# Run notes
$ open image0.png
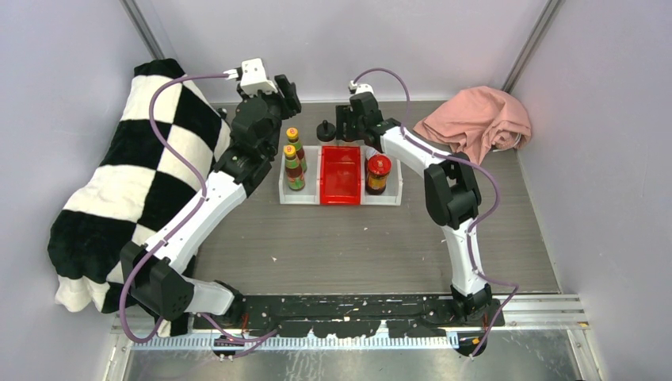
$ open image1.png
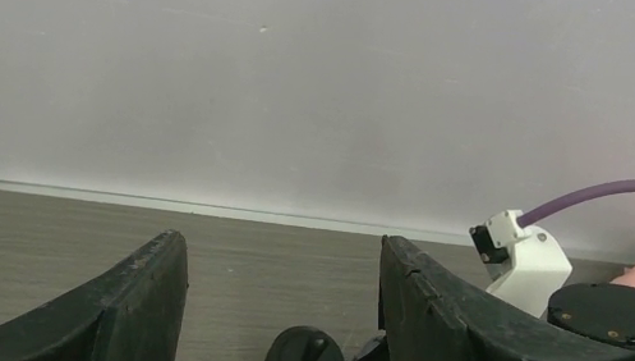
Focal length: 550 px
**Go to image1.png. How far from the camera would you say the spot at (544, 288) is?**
around 35.1 centimeters

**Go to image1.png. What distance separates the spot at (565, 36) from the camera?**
around 53.1 centimeters

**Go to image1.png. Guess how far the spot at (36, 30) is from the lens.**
around 47.2 centimeters

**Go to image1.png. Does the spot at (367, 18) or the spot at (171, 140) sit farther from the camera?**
the spot at (171, 140)

